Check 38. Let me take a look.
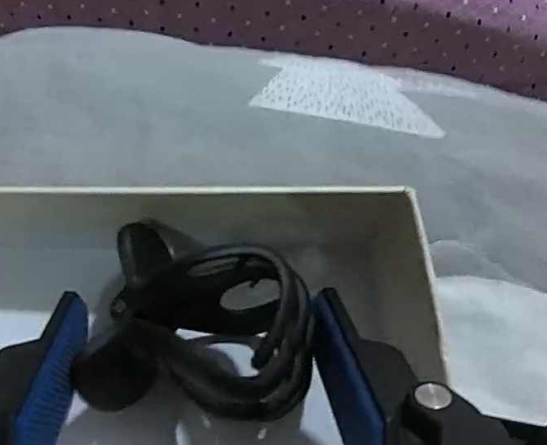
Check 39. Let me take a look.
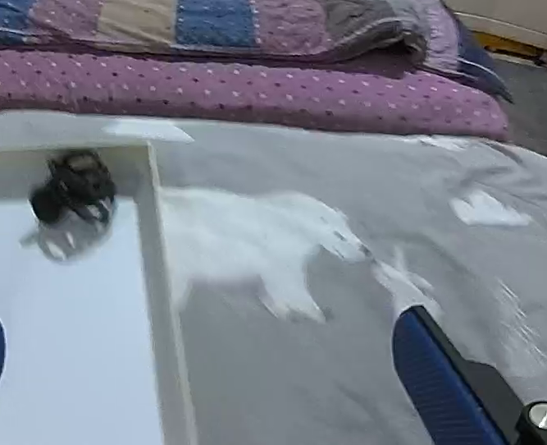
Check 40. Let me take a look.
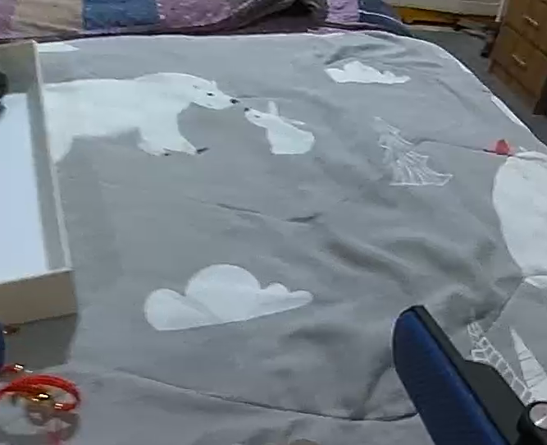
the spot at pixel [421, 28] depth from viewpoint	258 cm
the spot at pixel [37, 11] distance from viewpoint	93 cm
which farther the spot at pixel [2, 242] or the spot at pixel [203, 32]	The spot at pixel [203, 32]
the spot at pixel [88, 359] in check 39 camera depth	26 cm
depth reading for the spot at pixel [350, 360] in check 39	30 cm
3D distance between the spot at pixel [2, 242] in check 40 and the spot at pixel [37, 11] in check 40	90 cm
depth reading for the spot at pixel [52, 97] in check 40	35 cm
